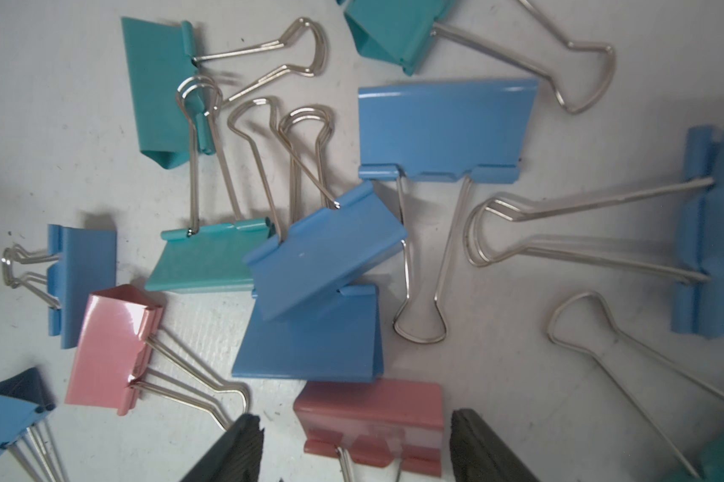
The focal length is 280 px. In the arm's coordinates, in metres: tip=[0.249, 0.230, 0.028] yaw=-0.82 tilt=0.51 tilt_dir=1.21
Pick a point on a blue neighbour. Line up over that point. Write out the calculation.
Blue neighbour: at (307, 342)
Going straight down, the gripper lands at: (349, 422)
Offset right in the picture ≈ -0.014 m
Offset up in the picture ≈ 0.025 m
Picture right, in the arm's axes = (cos(yaw), sin(yaw)) = (cos(-0.82), sin(-0.82)) = (0.682, -0.731)
Picture up, in the arm's axes = (-sin(yaw), cos(yaw)) = (0.731, 0.682)
Move = offset right · picture right + offset up · picture up = -0.014 · (0.682, -0.731) + 0.025 · (0.731, 0.682) = (0.009, 0.027) m
Target = tip + move = (0.249, 0.230) + (0.009, 0.027) = (0.258, 0.257) m
Distance to move = √(0.009² + 0.027²) = 0.028 m
Lined up before moving (within 0.02 m)? 0.028 ≥ 0.02, so no
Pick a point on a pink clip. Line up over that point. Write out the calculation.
Pink clip: at (373, 402)
Going straight down, the gripper lands at: (349, 422)
Offset right in the picture ≈ 0.008 m
Offset up in the picture ≈ 0.008 m
Picture right, in the arm's axes = (cos(yaw), sin(yaw)) = (cos(-0.82), sin(-0.82)) = (0.682, -0.731)
Picture up, in the arm's axes = (-sin(yaw), cos(yaw)) = (0.731, 0.682)
Move = offset right · picture right + offset up · picture up = 0.008 · (0.682, -0.731) + 0.008 · (0.731, 0.682) = (0.011, 0.000) m
Target = tip + move = (0.249, 0.230) + (0.011, 0.000) = (0.260, 0.230) m
Distance to move = √(0.011² + 0.000²) = 0.011 m
Lined up before moving (within 0.02 m)? 0.011 < 0.02, so yes
